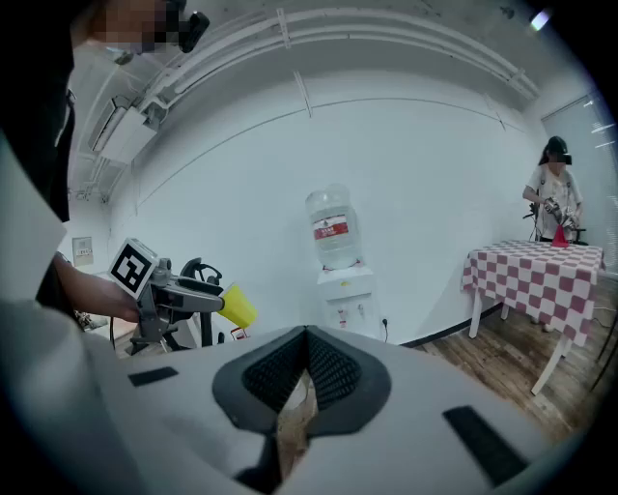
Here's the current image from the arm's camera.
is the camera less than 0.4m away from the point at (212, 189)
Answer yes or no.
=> no
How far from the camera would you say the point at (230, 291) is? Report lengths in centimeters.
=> 22.7cm.
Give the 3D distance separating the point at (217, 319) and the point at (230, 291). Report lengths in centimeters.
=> ~134.5cm
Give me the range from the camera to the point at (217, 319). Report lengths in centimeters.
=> Somewhere near 117.6cm.
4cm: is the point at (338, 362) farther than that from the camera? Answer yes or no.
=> yes
